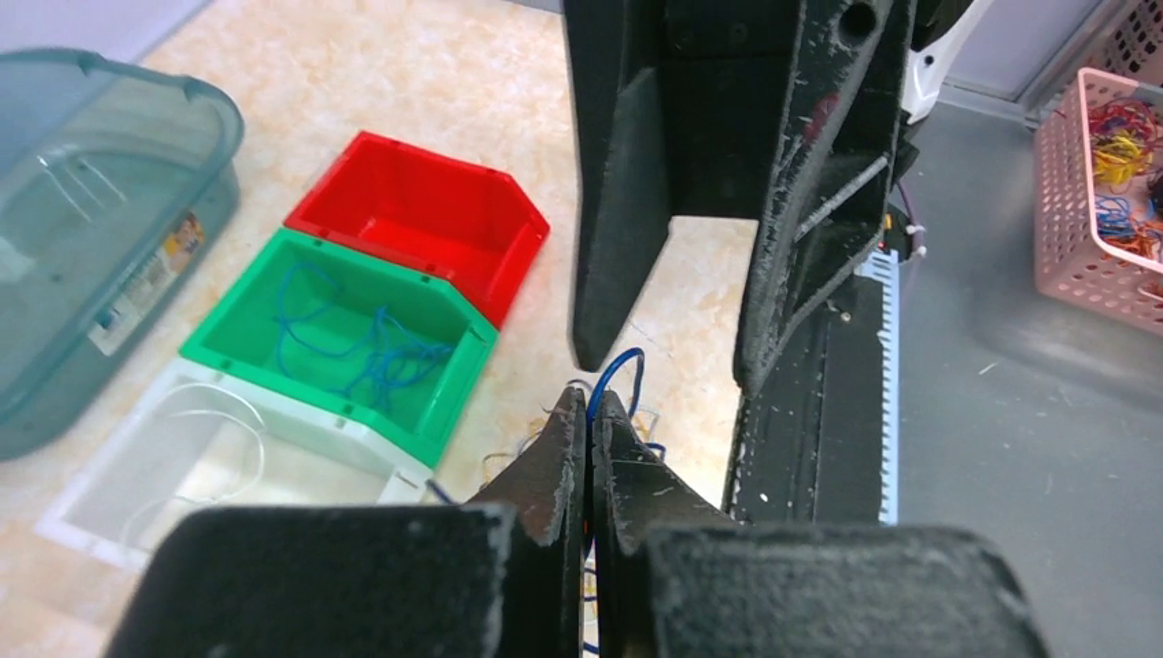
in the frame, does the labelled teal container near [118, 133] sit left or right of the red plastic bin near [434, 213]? left
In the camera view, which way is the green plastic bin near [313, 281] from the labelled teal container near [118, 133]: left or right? right
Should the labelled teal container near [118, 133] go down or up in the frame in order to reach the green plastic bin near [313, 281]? down
